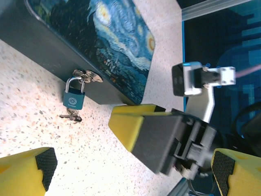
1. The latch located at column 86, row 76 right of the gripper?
no
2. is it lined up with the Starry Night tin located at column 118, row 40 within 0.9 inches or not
no
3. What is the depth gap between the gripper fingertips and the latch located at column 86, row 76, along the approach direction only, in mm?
97 millimeters
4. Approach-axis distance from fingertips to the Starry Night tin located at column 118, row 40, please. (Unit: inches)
5.2 inches
